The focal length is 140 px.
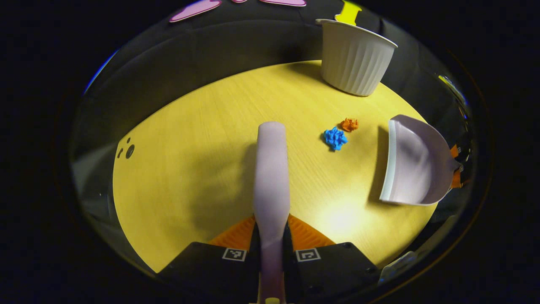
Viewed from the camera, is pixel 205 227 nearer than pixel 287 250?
No

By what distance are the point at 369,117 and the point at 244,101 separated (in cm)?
29.7

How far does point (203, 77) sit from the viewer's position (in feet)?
0.99

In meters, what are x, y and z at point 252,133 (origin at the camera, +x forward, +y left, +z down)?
(0.235, 0.030, -0.044)

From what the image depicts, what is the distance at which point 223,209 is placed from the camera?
177 mm

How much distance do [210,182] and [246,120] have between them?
0.15m

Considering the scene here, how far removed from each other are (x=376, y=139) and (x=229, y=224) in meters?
0.32

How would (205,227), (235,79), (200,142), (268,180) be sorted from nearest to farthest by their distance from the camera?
(268,180) → (205,227) → (200,142) → (235,79)

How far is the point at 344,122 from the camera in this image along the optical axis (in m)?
0.22

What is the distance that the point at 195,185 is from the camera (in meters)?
0.20

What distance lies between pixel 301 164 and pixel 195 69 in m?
0.38

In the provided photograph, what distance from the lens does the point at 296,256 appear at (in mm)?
63

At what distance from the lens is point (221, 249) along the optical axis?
6.5cm

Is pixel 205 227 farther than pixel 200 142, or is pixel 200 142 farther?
pixel 200 142

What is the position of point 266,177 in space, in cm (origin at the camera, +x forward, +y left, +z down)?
(12.1, 0.3, 2.4)

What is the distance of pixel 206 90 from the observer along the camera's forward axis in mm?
327

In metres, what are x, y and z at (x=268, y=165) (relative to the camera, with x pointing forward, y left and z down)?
(0.127, 0.001, 0.011)

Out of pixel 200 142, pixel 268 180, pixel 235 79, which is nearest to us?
pixel 268 180

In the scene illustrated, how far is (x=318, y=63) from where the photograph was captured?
0.38m

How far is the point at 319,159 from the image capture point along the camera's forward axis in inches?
8.00

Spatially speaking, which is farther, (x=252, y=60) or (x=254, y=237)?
(x=252, y=60)

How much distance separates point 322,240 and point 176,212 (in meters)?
0.23

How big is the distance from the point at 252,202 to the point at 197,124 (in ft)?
0.72
